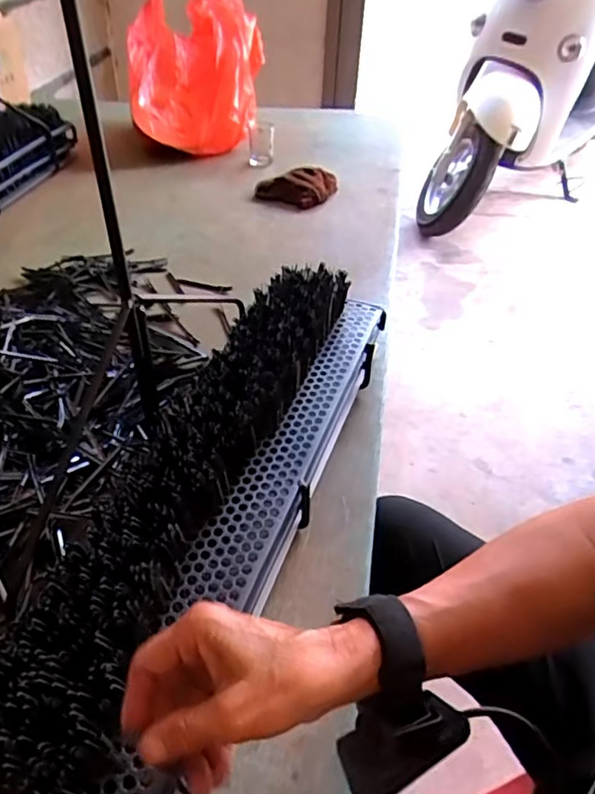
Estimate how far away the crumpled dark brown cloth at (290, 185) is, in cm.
108.6
